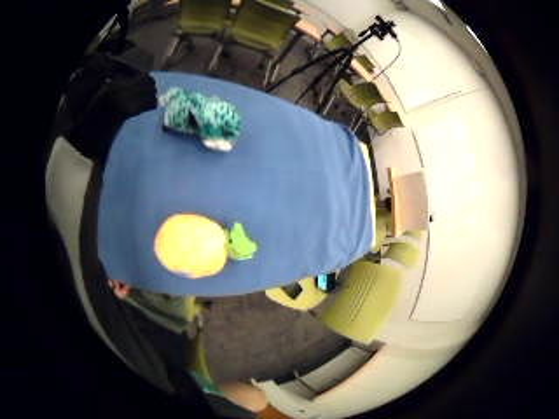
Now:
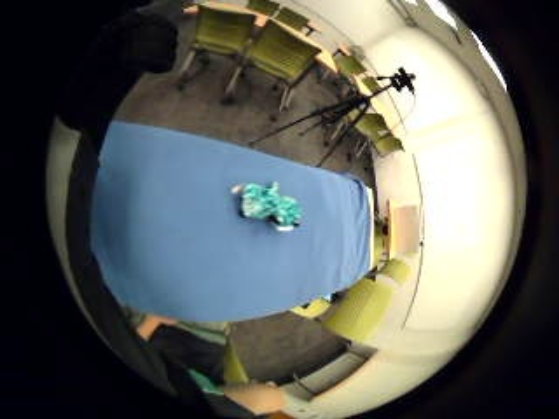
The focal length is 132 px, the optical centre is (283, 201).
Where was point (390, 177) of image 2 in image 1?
[390, 156]
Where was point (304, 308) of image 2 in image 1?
[294, 297]
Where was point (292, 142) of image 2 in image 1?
hidden
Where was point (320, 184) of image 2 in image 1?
[290, 117]
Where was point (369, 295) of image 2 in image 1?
[372, 283]
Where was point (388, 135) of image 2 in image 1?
[384, 109]
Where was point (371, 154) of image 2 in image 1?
[368, 132]
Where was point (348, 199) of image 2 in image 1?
[333, 145]
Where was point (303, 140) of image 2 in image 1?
hidden
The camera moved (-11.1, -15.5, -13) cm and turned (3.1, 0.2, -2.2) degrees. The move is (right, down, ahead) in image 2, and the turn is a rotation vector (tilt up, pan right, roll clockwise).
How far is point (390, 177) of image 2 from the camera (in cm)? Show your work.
Same point in image 1: (390, 156)
Lens distortion: too large to triangulate
Depth: about 214.7 cm
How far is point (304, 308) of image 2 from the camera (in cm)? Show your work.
Same point in image 1: (294, 297)
Lens distortion: too large to triangulate
Depth: about 72.8 cm
